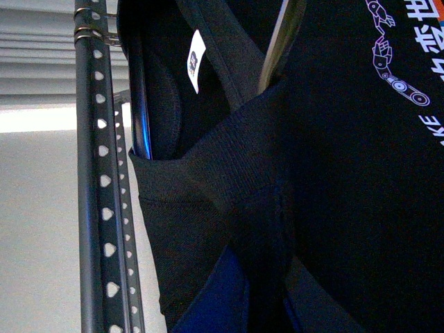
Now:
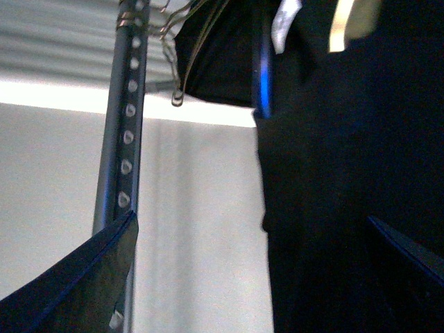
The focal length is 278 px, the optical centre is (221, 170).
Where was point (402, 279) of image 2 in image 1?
on the gripper
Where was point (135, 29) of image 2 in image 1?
[94, 40]
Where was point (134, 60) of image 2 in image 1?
[96, 73]
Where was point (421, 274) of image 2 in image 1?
on the gripper
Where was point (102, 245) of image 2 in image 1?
on the gripper
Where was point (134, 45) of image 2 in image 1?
[94, 58]
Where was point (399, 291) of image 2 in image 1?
on the gripper
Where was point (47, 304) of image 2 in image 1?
on the gripper
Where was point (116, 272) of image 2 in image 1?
on the gripper
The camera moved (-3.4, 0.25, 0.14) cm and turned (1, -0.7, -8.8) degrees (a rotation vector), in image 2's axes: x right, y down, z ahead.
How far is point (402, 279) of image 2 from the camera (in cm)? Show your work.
In image 1: it moves with the camera, so can't triangulate
Depth by eye ≈ 7.9 cm
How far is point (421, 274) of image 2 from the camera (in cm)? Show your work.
In image 1: it moves with the camera, so can't triangulate
Depth by eye ≈ 7.2 cm
